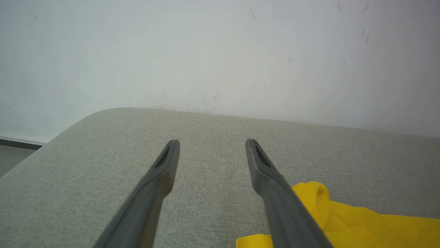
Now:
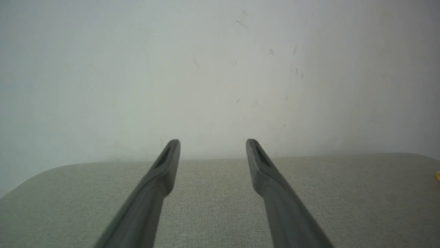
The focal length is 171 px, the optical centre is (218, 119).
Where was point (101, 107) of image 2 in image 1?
[152, 55]
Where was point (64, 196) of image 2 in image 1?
[125, 129]
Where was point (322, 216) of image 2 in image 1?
[373, 179]
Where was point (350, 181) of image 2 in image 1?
[403, 155]
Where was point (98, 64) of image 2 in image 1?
[152, 10]
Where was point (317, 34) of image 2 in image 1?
out of view
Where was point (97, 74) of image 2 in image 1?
[150, 21]
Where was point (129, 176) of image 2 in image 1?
[180, 121]
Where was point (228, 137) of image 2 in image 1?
[270, 99]
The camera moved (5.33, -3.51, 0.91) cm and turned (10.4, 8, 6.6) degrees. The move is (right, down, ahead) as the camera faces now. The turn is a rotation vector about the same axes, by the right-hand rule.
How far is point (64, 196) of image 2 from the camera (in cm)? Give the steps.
Match in image 1: (125, 129)
Lens distortion: too large to triangulate
Depth by eye: about 30.8 cm
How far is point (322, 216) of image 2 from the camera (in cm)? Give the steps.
Match in image 1: (373, 179)
Lens distortion: too large to triangulate
Depth by eye: about 25.0 cm
